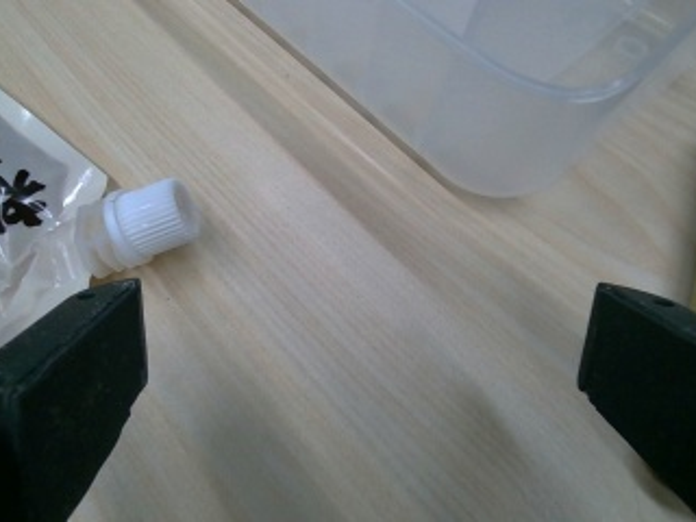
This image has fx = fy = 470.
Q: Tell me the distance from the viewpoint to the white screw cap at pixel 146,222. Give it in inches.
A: about 4 in
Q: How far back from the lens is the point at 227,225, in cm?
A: about 14 cm
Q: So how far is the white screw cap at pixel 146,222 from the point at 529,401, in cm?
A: about 11 cm
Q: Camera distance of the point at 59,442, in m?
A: about 0.06 m
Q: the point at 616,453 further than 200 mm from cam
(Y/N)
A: N
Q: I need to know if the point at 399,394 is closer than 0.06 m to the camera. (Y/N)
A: N
